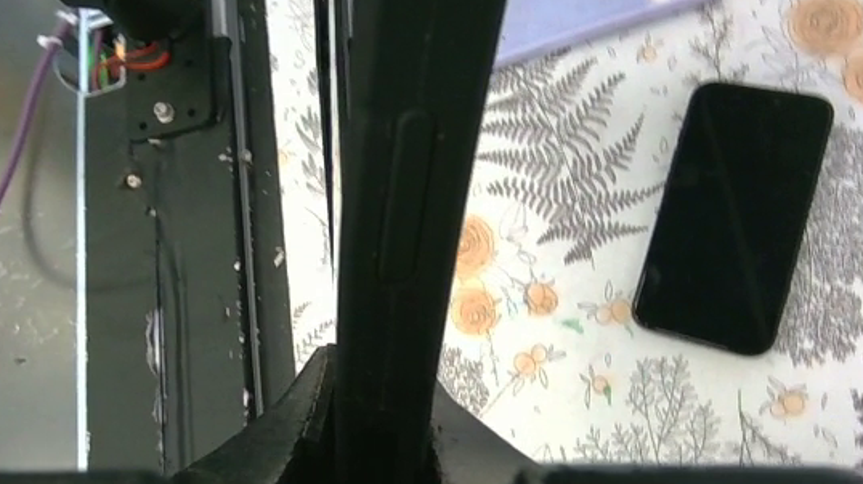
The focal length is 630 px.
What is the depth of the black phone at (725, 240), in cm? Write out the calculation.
Actual size ≈ 14.4 cm
Opposite edges: (699, 341), (766, 90)
Size in the image = √((766 − 699)² + (341 − 90)²) = 260 px
Depth = focal length × actual size / size in the image = 630 × 14.4 / 260 = 34.9 cm
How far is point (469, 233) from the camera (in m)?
0.38
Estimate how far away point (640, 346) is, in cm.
34.3
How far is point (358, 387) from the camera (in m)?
0.08
